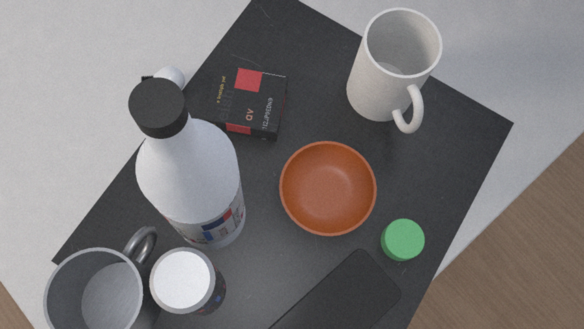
1. depth from camera for the mug near (397, 53)
(Unit: cm)
60.1
2. What's the distance between the mug near (397, 53) and the spot at pixel (85, 253), in cm?
39.8
3. Distance from camera: which is greater, the spot at pixel (324, 224) or the bottle near (186, 166)?
spot at pixel (324, 224)
4. How much greater is the camera distance to the spot at pixel (120, 12) than to the can near (187, 282), in cm?
22.3
5. Which has the larger depth value, the spot at pixel (85, 253) or the spot at pixel (367, 209)?
spot at pixel (367, 209)
6. Estimate the true distance between the can near (187, 282) and the bottle near (186, 166). (Unit: cm)
12.0
7. Tell me the distance from the viewpoint to the spot at pixel (143, 235). (Unit: cm)
48.0
